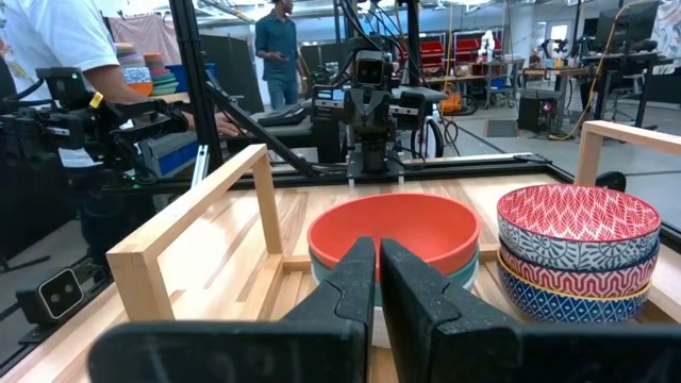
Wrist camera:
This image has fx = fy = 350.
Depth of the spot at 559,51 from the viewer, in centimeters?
528.1 cm

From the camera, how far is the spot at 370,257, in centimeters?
8.8 cm

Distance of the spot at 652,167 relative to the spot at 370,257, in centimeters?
472.1 cm

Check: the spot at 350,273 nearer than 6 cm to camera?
no

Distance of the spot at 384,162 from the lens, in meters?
0.786 m

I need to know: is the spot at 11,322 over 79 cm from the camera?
yes

